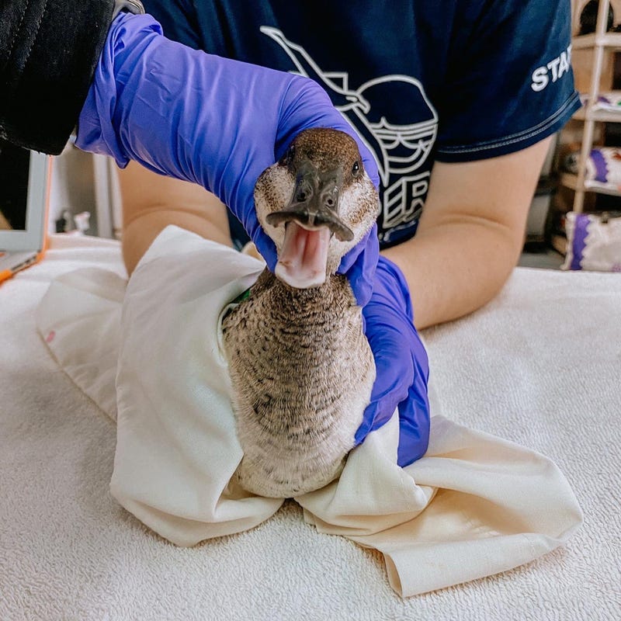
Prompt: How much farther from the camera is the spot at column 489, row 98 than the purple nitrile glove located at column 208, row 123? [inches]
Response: 7.6

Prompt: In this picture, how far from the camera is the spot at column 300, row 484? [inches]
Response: 18.3

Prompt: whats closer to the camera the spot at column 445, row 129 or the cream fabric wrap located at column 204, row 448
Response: cream fabric wrap located at column 204, row 448

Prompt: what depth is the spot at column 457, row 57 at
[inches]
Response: 27.6

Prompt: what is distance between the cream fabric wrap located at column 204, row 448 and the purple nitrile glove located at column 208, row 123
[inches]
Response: 6.7

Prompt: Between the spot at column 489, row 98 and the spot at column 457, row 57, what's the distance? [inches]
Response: 1.6

